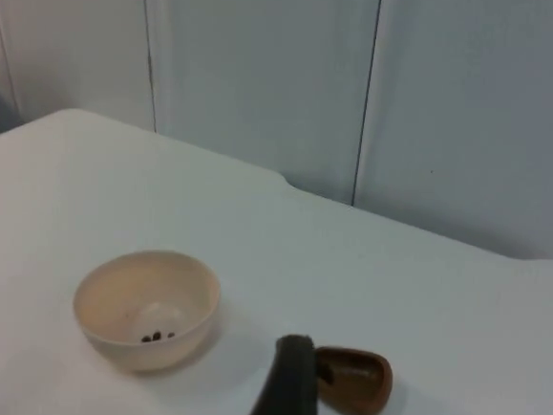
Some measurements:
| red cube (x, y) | no red cube in this image |
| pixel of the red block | not visible |
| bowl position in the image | x=147, y=308 |
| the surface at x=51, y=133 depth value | 1044 mm |
